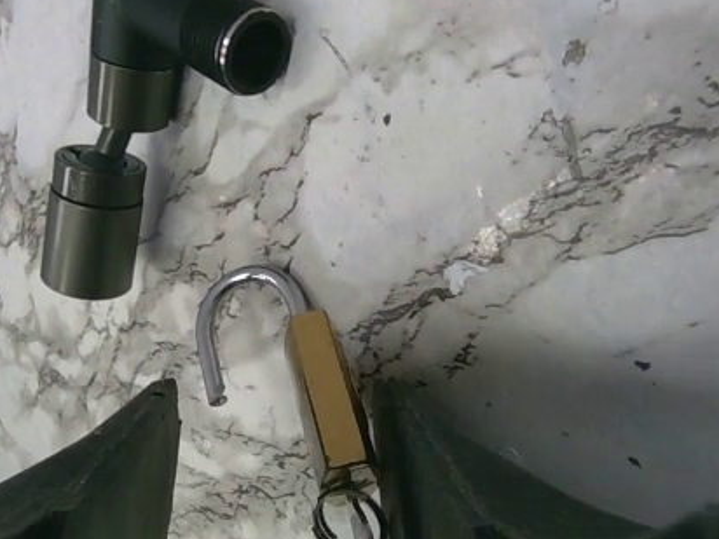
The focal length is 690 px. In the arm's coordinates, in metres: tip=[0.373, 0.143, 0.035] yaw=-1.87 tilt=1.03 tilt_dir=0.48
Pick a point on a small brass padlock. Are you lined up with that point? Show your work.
Small brass padlock: at (332, 414)
Where the gripper would land if it went straight down: (353, 375)
Offset right in the picture ~ 0.017 m (as if seen from straight overhead; perspective puts the point's pixel left of the landing spot)
Offset up in the picture ~ 0.000 m
Picture right, in the arm's axes = (cos(yaw), sin(yaw)) = (cos(-1.87), sin(-1.87)) = (-0.295, -0.956)
Picture up, in the arm's axes = (-sin(yaw), cos(yaw)) = (0.956, -0.295)
Move = offset right * picture right + offset up * picture up = 0.017 * (-0.295, -0.956) + 0.000 * (0.956, -0.295) = (-0.005, -0.016) m
New position = tip + move = (0.373, 0.143) + (-0.005, -0.016) = (0.368, 0.127) m
Distance to move = sqrt((-0.005)**2 + (-0.016)**2) = 0.017 m
Lined up (within 0.02 m)? 0.017 < 0.02, so yes
